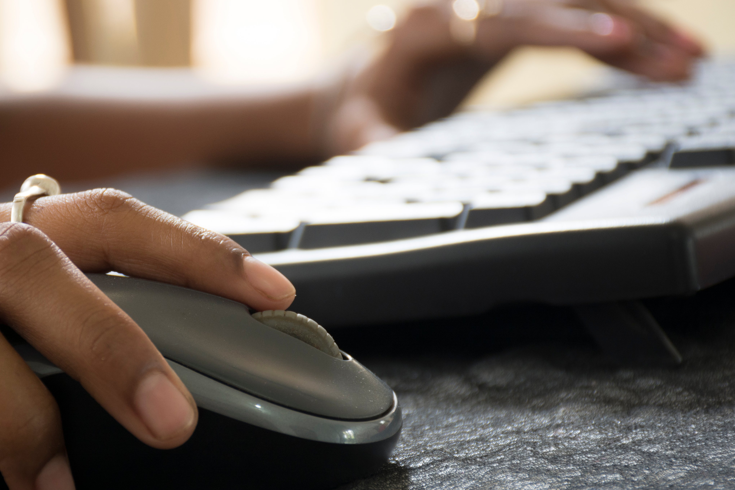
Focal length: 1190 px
front-most of the keyboard key near (376,225), the computer mouse near (235,392): The computer mouse
closest between the surface at (87,378) and the surface at (506,292): The surface at (87,378)
viewer distance to the keyboard support leg near (629,333): 263 millimeters
true distance the keyboard key near (376,225) to the keyboard support leg near (629,333): 61 millimeters
measured depth of the surface at (279,484): 218 millimeters
sensor-to-surface at (53,311) distance: 218 millimeters
